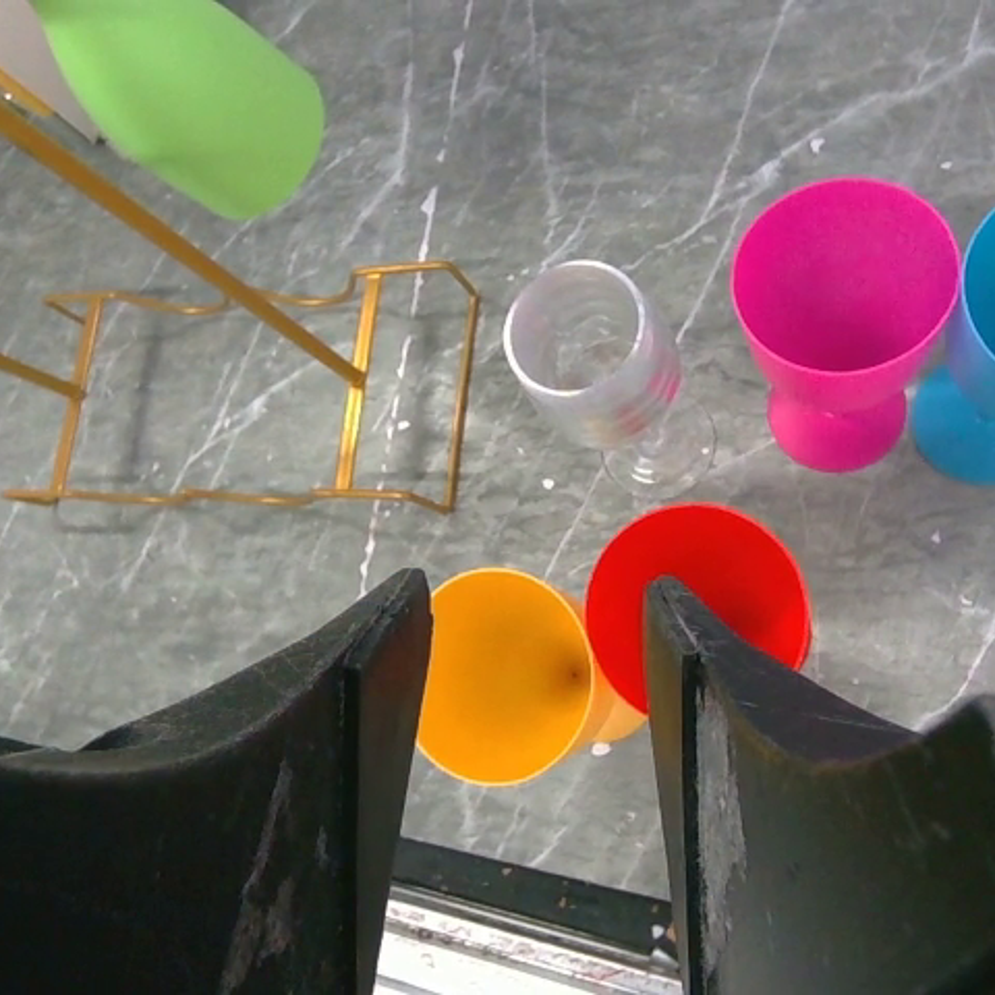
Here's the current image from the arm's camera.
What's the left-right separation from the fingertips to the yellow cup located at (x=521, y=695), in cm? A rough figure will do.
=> 2 centimetres to the left
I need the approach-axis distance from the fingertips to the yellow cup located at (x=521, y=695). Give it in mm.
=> 91 millimetres
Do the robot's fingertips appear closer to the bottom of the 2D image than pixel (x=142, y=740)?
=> no
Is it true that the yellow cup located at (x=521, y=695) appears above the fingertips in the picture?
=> no
